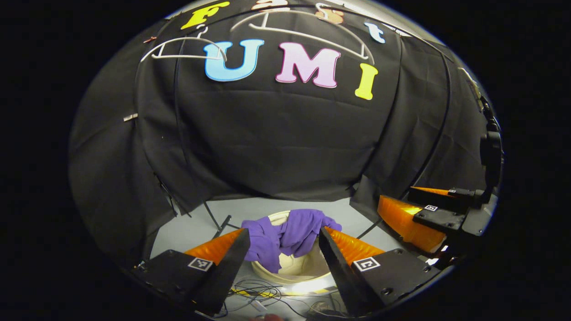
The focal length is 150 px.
Give the pixel coordinates of the floor.
=> (193, 226)
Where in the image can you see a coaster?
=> coaster not found
Can the camera see the purple clothes right now? Yes or no?
=> yes
